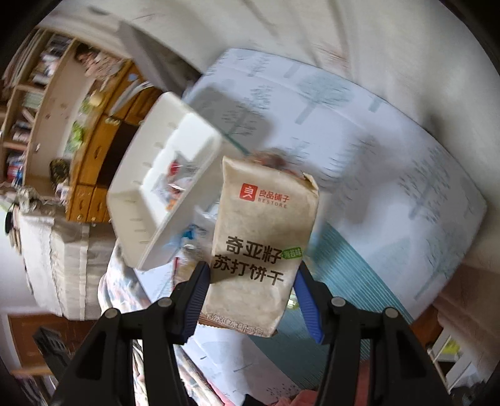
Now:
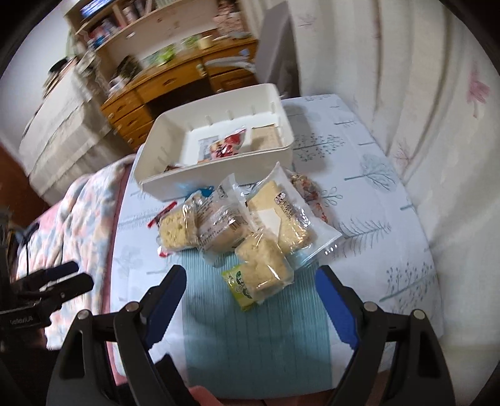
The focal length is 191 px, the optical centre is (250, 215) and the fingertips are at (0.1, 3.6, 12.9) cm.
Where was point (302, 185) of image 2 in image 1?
[260, 164]
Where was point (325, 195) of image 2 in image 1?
[292, 153]
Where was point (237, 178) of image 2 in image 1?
[202, 204]
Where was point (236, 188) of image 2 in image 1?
[208, 215]
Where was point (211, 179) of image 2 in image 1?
[184, 220]
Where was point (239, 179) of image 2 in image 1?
[204, 205]
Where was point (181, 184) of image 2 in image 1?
[168, 243]
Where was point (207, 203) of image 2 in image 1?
[197, 247]
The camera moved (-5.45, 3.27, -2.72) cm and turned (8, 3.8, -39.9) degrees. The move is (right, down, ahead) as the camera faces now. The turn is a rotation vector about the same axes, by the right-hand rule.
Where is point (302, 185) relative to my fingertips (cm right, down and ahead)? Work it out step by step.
Same point in image 1: (260, 164)
Lens distortion: small
Corrected for the turn = (260, 164) rotated by (-8, -3.8, 39.9) degrees = (269, 203)
Disparity in x = 269 − 302 = -33 px
Pixels from centre = 269 − 250 = 19 px
Depth = (focal length × move right − pixels from centre × move ahead) / disparity = (191 × (-5.45) − 19 × (-2.72)) / (-33) = (-1040.95 − (-51.68)) / (-33) = -989.27 / (-33) = 30.0 cm
Right of the camera ≈ 8.4 cm
Down from the camera ≈ -4.9 cm
From the fingertips = (right, down, depth) − fingertips = (8.4, -4.9, 30.0) − (0.1, 3.6, 12.9) = (8.3, -8.5, 17.1) cm
Between the fingers? no
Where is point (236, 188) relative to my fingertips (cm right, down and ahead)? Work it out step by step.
Same point in image 1: (208, 215)
Lens distortion: small
Corrected for the turn = (208, 215) rotated by (-8, -3.8, 39.9) degrees = (197, 208)
Disparity in x = 197 − 236 = -39 px
Pixels from centre = 197 − 250 = -53 px
Depth = (focal length × move right − pixels from centre × move ahead) / disparity = (191 × (-5.45) − (-53) × (-2.72)) / (-39) = (-1040.95 − 144.16) / (-39) = -1185.11 / (-39) = 30.4 cm
Right of the camera = (x − centre x) × depth / focal length = (236 − 250) × 30.4 / 191 = -2.2 cm
Down from the camera = (y − centre y) × depth / focal length = (188 − 215) × 30.4 / 191 = -4.3 cm
From the fingertips = (right, down, depth) − fingertips = (-2.2, -4.3, 30.4) − (0.1, 3.6, 12.9) = (-2.3, -7.9, 17.5) cm
Between the fingers? no
